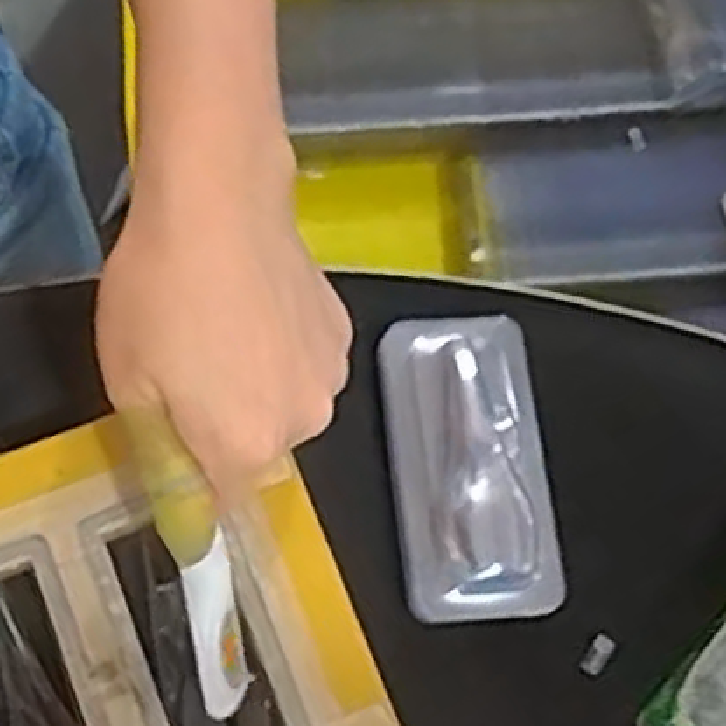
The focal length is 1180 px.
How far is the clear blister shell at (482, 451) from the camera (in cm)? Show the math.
Endpoints: (452, 319), (490, 621)
Actual span ≈ 11.5 cm
Apparent span = √((490 - 452)² + (621 - 319)²) = 304 px
Distance = focal length × actual span / apparent span = 1180 × 11.5 / 304 = 44.6 cm
